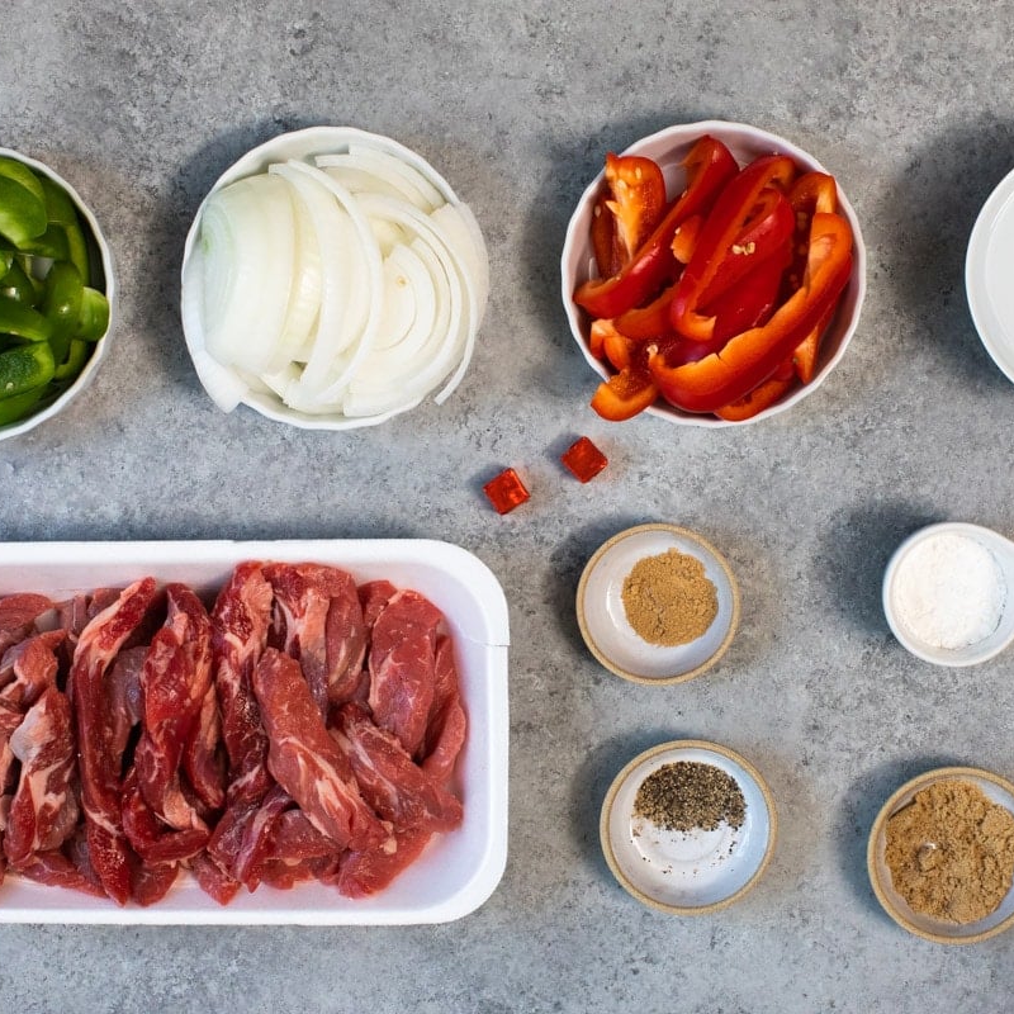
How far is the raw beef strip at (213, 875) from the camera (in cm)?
238.5
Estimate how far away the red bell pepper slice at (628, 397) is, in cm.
230.5
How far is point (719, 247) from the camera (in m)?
2.201
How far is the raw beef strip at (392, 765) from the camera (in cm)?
236.7
